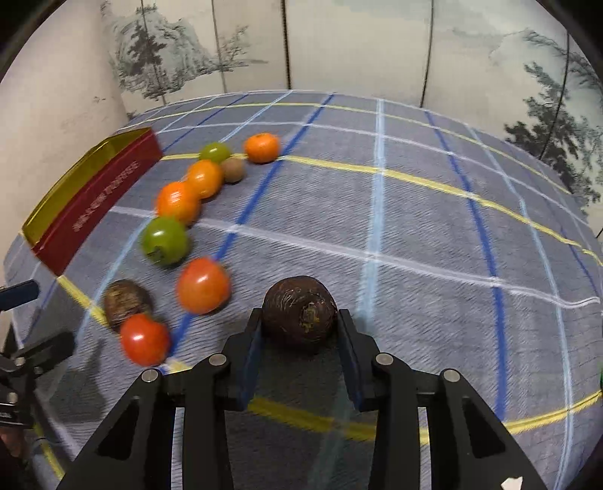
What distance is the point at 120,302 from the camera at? About 11.2 centimeters from the camera.
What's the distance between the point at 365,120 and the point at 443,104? About 55.7 centimeters, straight-line.
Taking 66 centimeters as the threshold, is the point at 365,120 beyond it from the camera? no
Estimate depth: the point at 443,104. Close to 55.8 centimeters.
